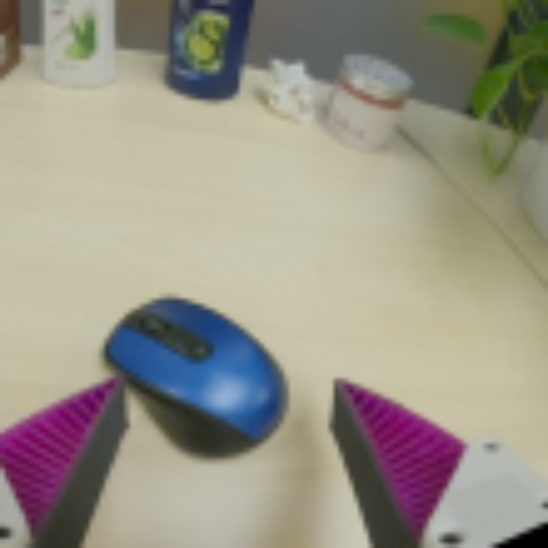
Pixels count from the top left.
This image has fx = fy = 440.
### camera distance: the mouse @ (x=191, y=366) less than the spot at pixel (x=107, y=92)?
Yes

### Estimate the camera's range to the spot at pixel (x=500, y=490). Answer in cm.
I'd estimate 8.3 cm.

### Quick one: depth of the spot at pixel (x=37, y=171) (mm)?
Approximately 283 mm.

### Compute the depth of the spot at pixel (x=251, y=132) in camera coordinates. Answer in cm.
It's 37.2 cm away.

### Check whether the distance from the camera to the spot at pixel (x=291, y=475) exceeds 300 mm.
No

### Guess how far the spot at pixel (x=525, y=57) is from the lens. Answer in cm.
About 30.1 cm.

